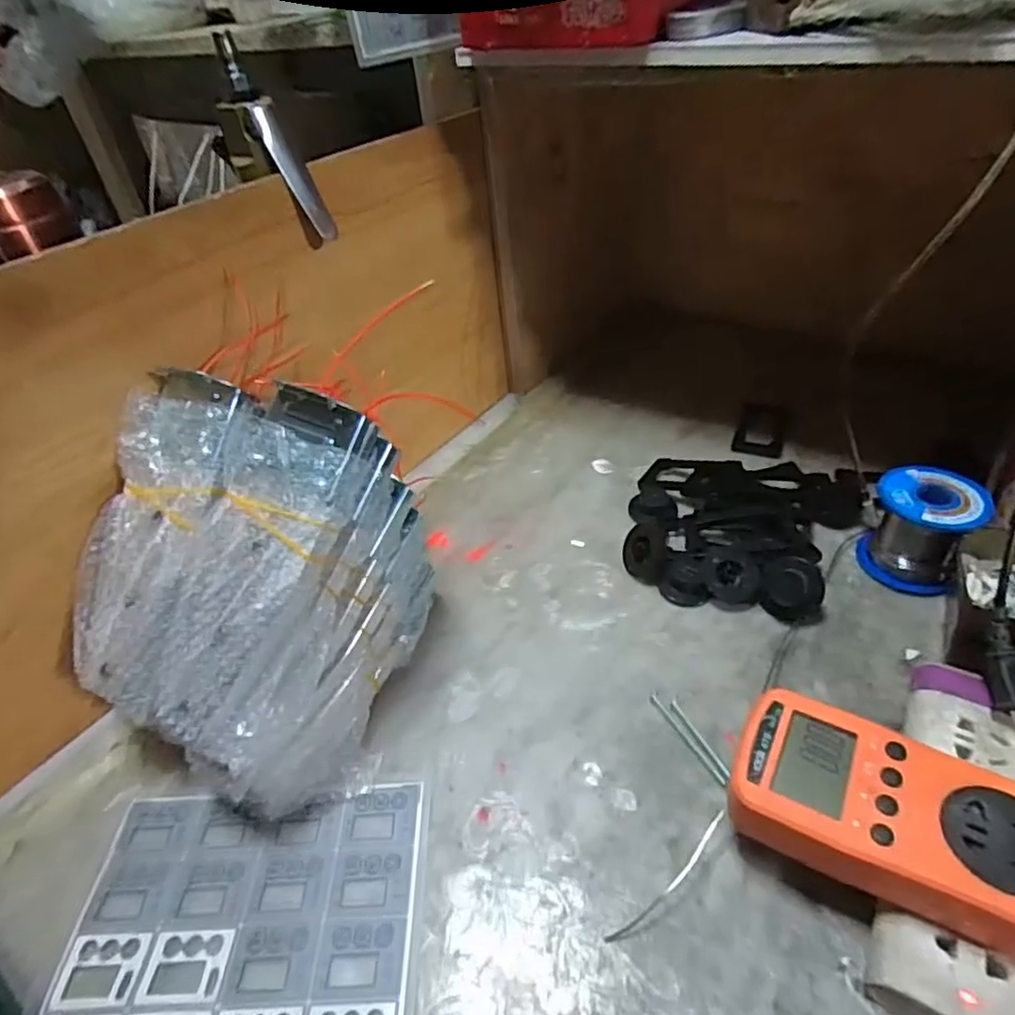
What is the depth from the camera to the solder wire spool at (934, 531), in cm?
42.1
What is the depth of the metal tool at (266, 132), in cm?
38.7
